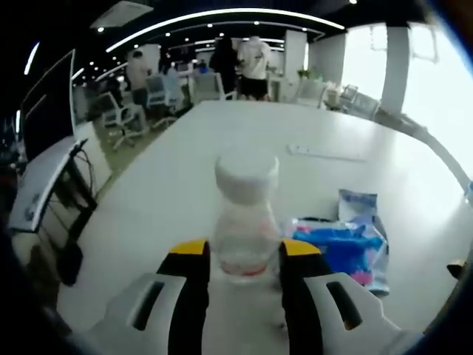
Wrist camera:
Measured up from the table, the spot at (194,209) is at 0 millimeters.
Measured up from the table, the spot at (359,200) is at 18 millimeters.
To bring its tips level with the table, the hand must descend 97 millimeters.
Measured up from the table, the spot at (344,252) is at 52 millimeters.
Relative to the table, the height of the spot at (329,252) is 49 millimeters.
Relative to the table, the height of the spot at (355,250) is 53 millimeters.
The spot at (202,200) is 0 millimeters above the table.
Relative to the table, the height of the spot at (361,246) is 57 millimeters.
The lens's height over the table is 214 millimeters.
